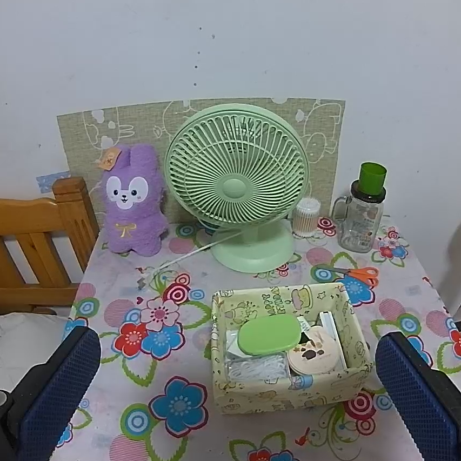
Along its longest axis, the purple plush bunny measures 220 mm.
In this image, the depth of the green desk fan is roughly 452 mm.
The pale yellow patterned box lies at roughly 487 mm from the camera.
The segment joining the green desk fan at <236, 167> and the pale yellow patterned box at <233, 308> has a length of 206 mm.
